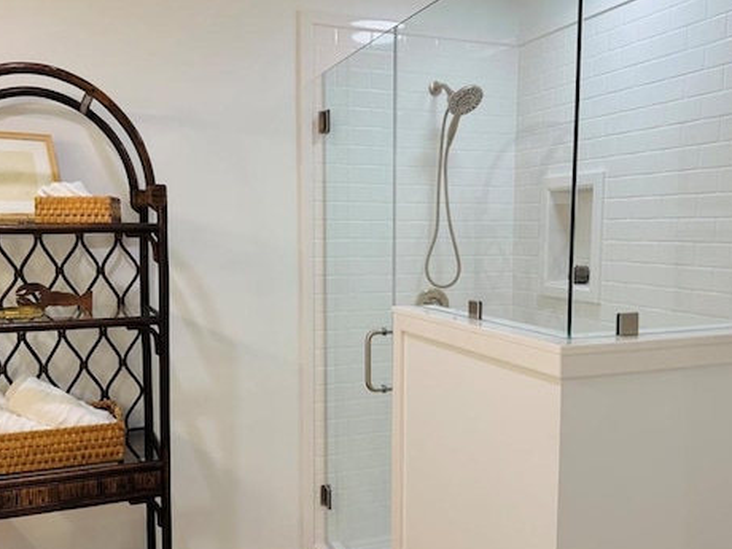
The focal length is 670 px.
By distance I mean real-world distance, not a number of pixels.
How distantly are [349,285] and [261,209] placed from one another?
0.43 meters

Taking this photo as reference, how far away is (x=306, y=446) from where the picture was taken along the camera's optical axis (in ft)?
8.45

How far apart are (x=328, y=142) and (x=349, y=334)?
73 cm

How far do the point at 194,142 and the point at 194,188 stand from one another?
0.16 metres

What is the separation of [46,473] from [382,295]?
1.16m

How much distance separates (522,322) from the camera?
1.41 meters

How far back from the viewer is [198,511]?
243 centimetres

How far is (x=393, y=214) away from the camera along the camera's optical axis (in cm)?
227

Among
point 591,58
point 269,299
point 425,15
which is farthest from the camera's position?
point 269,299

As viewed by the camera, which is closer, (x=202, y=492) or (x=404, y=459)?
(x=404, y=459)

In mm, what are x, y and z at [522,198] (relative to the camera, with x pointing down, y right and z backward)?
(-199, 408, -1761)

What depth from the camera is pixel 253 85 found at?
2.42m

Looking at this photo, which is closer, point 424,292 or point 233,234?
point 424,292

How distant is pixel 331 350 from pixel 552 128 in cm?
129

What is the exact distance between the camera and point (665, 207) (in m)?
1.87

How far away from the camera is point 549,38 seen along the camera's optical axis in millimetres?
1699

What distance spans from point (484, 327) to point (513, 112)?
2.31 ft

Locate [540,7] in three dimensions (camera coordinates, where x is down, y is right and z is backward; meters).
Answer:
(-0.65, 0.42, -1.66)

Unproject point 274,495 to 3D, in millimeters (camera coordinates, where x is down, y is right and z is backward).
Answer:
(857, -355, -2550)

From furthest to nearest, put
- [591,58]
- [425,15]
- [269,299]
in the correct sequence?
[269,299]
[425,15]
[591,58]

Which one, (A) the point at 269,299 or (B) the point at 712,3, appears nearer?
(B) the point at 712,3

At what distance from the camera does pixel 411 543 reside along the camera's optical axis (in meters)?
1.76

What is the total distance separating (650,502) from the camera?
129cm
